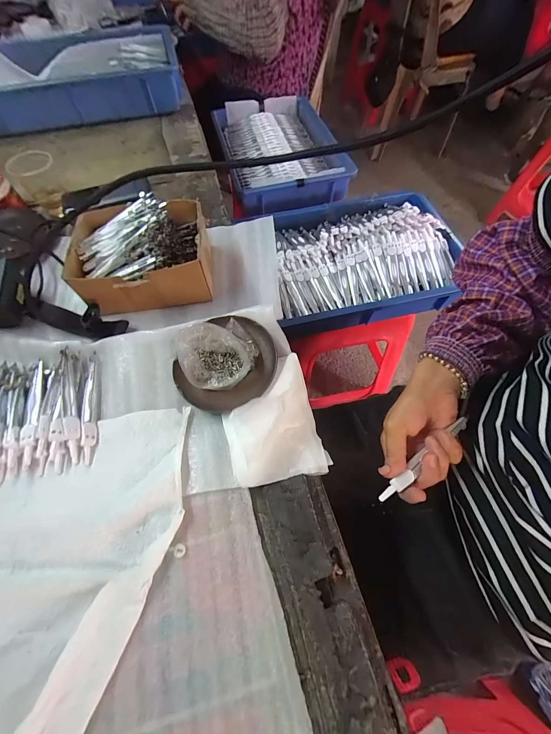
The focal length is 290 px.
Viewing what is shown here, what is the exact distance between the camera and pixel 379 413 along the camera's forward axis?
38.1 centimetres

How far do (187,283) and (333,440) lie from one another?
0.27m

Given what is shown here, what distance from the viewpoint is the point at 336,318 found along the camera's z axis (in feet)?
1.64

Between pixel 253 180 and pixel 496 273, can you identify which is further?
pixel 253 180

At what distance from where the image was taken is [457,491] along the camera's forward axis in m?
0.33

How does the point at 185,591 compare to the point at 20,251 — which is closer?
the point at 185,591

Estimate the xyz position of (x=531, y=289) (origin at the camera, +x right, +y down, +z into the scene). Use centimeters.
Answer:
(27.4, -8.3, 31.5)

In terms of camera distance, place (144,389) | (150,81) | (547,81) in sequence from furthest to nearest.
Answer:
1. (547,81)
2. (150,81)
3. (144,389)

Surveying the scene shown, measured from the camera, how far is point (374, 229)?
0.56 m

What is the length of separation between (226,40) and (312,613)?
111.8 cm

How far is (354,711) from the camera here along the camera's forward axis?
0.656 feet

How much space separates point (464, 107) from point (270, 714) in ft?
7.21

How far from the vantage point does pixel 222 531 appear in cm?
27.1

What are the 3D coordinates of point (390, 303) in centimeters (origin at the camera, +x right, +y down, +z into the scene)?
(19.7, -10.8, 50.1)

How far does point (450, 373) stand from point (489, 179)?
1.46 meters

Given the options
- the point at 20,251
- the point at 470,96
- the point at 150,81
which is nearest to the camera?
the point at 20,251

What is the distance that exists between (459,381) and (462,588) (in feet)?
0.74

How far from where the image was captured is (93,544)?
0.26 m

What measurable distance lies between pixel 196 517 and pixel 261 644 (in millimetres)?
109

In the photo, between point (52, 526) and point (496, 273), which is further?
point (496, 273)

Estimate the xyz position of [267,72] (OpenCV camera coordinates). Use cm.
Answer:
(-2.5, -89.4, 89.0)

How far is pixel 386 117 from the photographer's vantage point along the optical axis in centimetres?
154.4

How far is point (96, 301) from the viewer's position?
0.36 m
